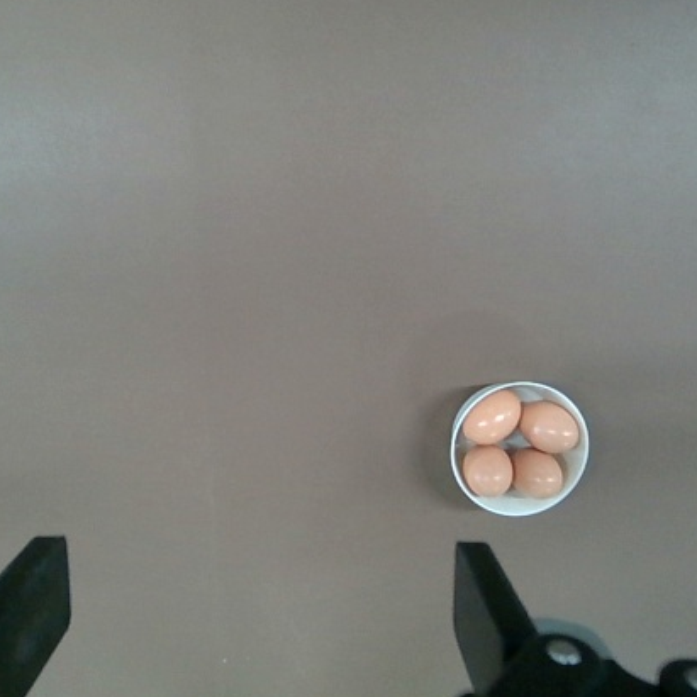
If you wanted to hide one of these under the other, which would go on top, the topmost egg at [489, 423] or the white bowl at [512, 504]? The white bowl.
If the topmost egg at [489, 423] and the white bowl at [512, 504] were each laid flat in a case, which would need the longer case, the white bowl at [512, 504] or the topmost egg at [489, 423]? The white bowl.
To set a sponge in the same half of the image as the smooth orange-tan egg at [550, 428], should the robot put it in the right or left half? Right.
